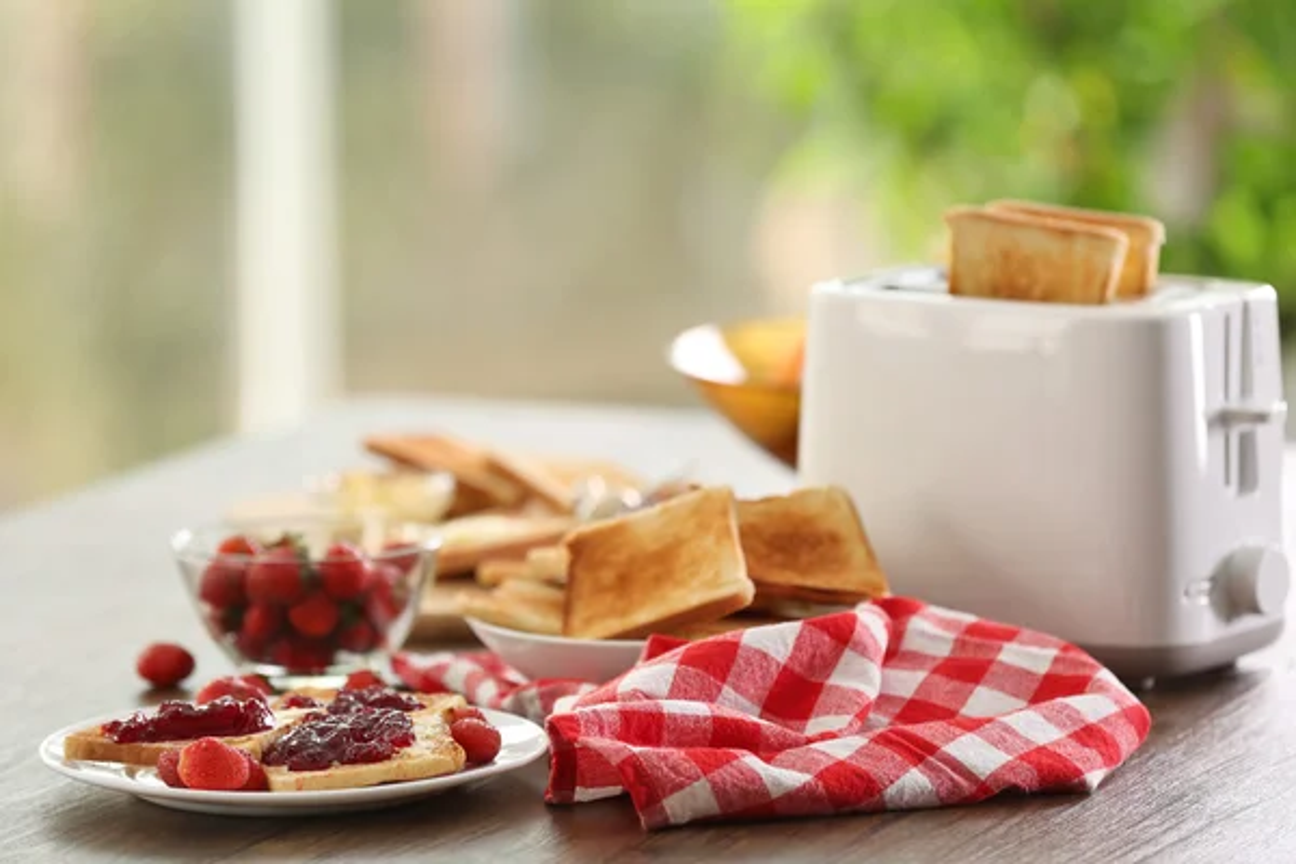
* **measured depth of the white toaster:** 1.6 m
* **real distance the glass bowl of strawberries at (307,590) to the red checkered napkin at (819,716):** 0.3 m
